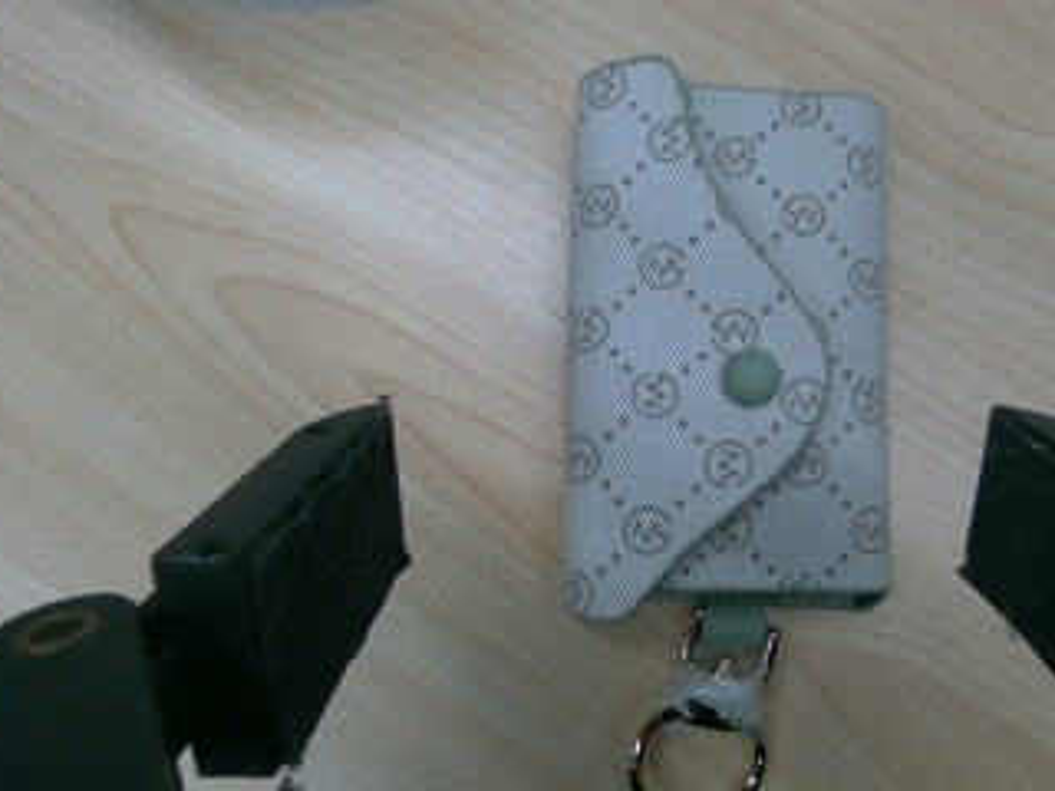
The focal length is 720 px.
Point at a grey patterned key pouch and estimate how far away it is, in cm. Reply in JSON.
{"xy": [726, 496], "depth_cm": 12.8}
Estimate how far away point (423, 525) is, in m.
0.15
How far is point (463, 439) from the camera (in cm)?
15.5
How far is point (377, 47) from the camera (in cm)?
16.3
